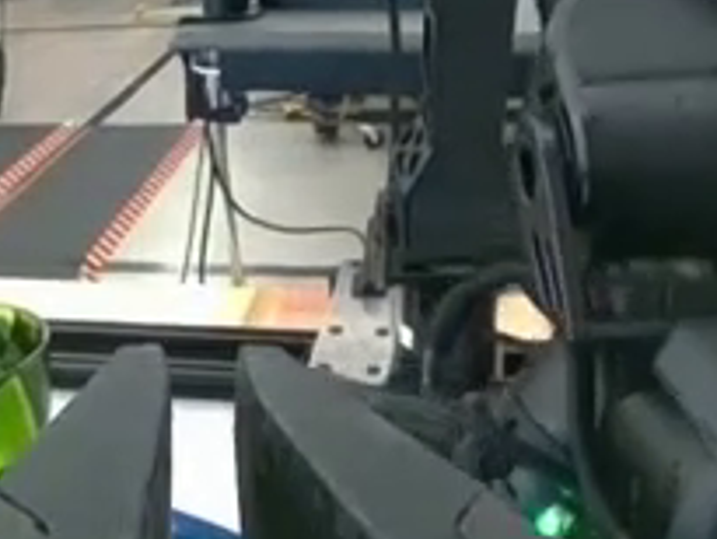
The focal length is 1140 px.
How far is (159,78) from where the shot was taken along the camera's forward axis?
5005 mm

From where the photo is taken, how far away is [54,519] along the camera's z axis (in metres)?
0.07

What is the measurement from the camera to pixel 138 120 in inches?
176.09

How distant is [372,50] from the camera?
44.40 inches

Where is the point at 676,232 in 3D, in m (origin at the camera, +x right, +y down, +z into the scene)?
(0.082, -0.011, 0.331)

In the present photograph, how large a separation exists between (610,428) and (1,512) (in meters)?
0.27

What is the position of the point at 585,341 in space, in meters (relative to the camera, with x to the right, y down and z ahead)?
(0.058, 0.018, 0.326)

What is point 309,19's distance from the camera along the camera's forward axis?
1.23 meters

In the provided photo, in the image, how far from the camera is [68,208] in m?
3.57

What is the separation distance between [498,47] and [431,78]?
0.118 feet

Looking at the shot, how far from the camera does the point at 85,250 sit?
3216mm

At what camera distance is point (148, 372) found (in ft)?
0.32

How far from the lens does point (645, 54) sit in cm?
34.1

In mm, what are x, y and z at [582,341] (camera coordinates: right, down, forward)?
(57, 18, 326)
